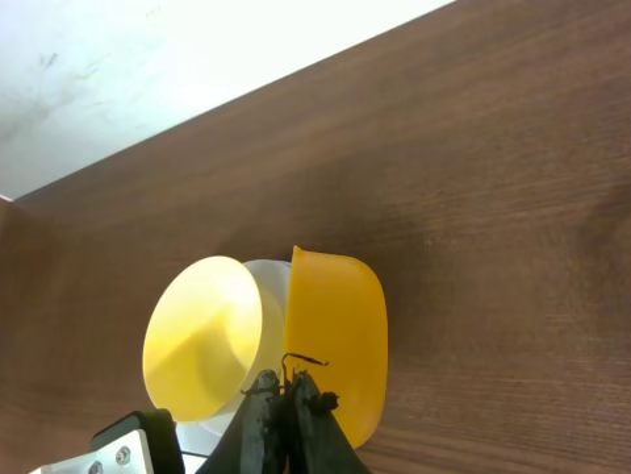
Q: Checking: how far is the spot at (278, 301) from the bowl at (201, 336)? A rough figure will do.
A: Around 79 millimetres.
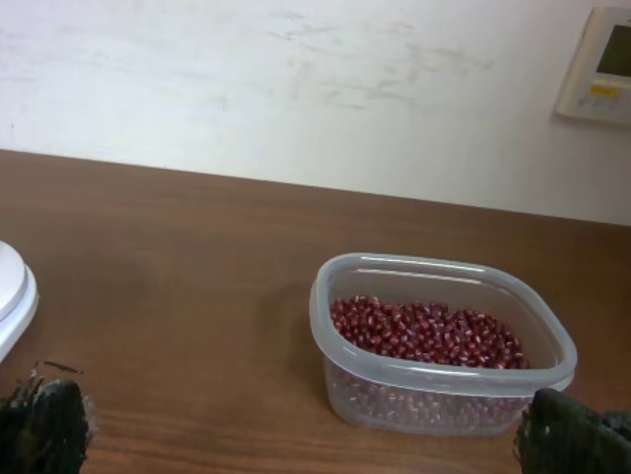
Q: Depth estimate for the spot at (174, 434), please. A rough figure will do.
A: 274 millimetres from the camera.
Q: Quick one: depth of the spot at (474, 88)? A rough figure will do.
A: That's 569 millimetres.
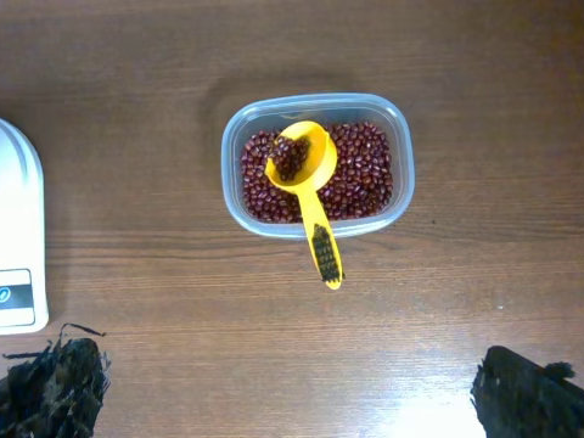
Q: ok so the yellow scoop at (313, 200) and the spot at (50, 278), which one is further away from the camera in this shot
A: The spot at (50, 278) is deeper.
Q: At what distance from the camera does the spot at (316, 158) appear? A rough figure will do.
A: Depth: 343 millimetres.
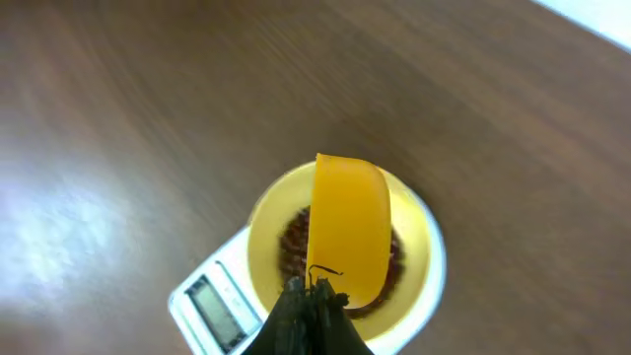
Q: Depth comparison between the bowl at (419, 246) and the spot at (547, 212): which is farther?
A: The spot at (547, 212), it's more distant.
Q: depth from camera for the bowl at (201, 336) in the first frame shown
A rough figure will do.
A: Somewhere near 354 millimetres.
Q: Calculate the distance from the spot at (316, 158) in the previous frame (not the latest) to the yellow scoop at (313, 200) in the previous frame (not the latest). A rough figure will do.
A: Around 43 millimetres.
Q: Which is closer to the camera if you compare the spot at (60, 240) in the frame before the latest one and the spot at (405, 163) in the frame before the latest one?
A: Should be the spot at (405, 163) in the frame before the latest one.
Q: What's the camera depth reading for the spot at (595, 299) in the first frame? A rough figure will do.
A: 260 millimetres or so.
